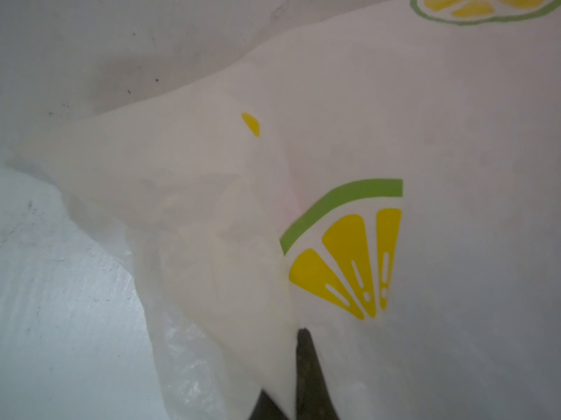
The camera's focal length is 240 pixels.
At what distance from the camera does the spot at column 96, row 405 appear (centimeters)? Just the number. 15.7
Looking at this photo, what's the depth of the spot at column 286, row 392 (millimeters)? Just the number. 62
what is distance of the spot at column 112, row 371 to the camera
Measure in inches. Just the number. 6.1
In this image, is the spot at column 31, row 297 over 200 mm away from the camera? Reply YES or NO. NO
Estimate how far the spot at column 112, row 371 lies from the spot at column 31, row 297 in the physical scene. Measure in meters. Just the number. 0.063
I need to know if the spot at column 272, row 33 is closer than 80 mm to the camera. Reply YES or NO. NO
